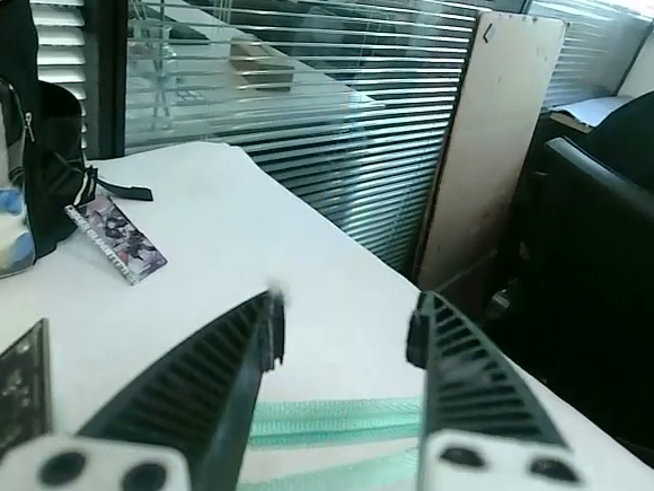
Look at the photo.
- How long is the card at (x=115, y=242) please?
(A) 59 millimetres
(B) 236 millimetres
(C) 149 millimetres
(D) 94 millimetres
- (D)
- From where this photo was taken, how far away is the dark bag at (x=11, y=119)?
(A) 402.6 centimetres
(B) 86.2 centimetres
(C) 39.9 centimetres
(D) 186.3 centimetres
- (C)
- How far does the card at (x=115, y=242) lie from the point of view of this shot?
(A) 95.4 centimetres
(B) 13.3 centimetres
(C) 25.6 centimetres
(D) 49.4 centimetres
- (D)
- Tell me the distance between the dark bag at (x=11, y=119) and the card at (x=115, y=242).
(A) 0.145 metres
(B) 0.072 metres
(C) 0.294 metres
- (A)
